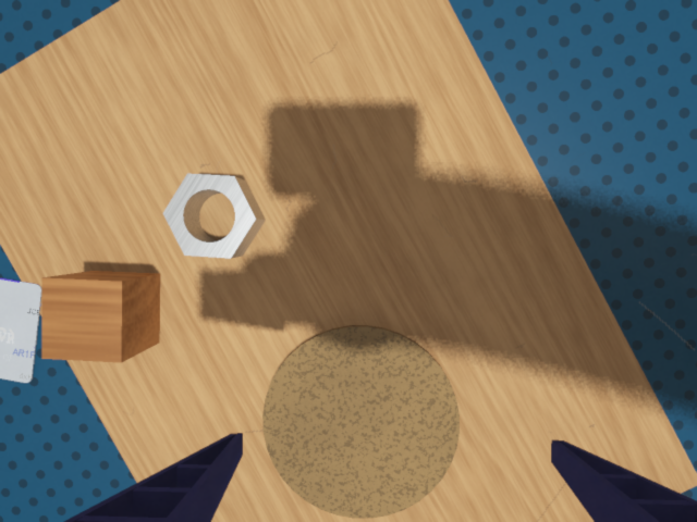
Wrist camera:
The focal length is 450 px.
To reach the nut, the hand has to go left.
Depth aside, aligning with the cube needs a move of 5.0 in left and 1.0 in up.
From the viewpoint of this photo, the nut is 8.7 in away.
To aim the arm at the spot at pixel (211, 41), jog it 3.4 in left and 6.3 in up.
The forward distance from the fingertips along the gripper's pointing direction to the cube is 2.7 in.
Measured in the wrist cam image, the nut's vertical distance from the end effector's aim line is 3.0 in up.
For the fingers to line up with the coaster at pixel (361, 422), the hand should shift 0.4 in left.
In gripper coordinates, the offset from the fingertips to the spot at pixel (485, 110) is 2.0 in right, 4.9 in up and 4.0 in forward.
